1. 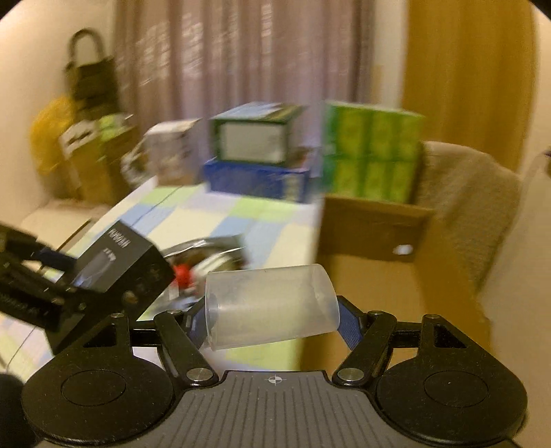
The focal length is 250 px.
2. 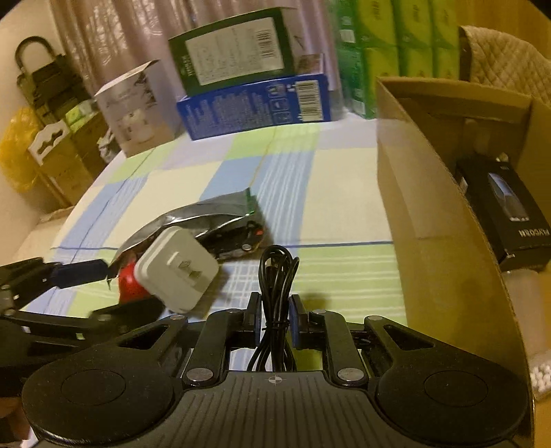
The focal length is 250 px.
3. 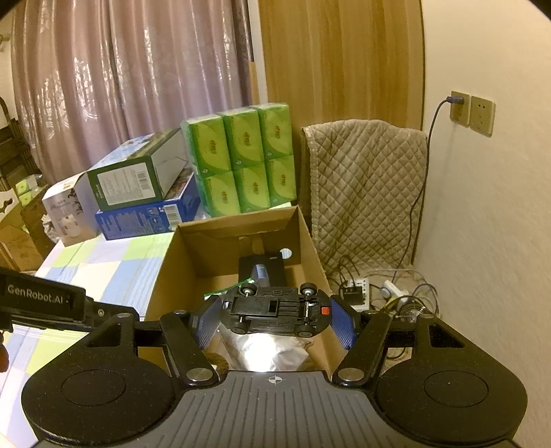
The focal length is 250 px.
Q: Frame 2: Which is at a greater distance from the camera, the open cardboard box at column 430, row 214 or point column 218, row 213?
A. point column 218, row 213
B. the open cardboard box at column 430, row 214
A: A.
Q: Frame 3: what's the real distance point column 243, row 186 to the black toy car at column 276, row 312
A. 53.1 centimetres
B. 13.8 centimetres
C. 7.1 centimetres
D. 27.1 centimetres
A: A.
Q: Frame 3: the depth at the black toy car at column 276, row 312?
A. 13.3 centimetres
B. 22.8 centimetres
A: A.
